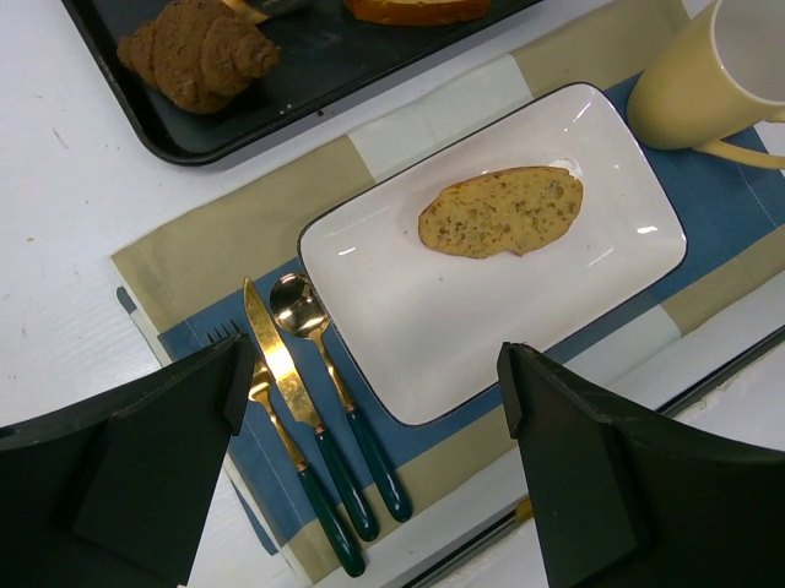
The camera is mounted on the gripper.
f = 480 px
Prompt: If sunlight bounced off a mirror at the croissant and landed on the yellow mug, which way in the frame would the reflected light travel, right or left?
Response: right

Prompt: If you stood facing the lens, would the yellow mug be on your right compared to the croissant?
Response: no

